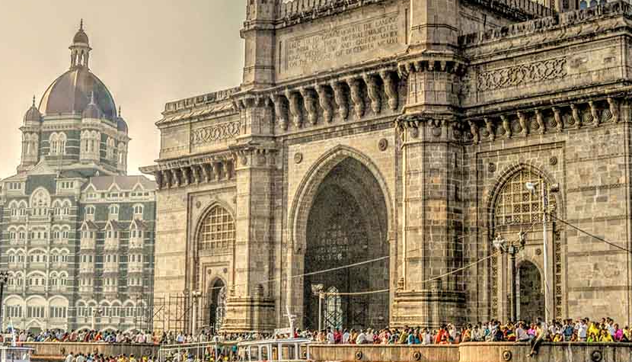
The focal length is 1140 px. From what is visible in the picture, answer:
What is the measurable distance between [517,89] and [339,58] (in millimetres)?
7935

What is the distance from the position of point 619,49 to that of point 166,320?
2456 cm

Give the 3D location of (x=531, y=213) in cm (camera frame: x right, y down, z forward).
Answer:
(704, 104, 3744)

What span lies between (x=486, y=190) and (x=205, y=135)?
16.4 m

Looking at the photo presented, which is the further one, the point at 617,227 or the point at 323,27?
the point at 323,27

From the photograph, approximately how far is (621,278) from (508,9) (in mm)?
12387

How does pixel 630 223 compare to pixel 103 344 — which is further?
pixel 103 344

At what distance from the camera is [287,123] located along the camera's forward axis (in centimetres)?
4514

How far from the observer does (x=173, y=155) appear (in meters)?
52.2

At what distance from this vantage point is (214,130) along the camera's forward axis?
165ft

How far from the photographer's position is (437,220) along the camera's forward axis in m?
38.5

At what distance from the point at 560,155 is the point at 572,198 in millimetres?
1523

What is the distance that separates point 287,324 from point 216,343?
10.7 m

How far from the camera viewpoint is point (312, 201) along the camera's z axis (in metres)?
44.6

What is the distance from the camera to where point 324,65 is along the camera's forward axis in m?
43.5

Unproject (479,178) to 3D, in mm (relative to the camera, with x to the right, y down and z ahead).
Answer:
(5547, -78, 38930)

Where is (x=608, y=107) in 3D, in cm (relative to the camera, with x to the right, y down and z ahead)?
(901, -226, 3545)

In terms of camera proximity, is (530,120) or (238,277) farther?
(238,277)

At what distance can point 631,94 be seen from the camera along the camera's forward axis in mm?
34774

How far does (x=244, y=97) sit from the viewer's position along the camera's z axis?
45.6m

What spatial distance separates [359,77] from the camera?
1634 inches
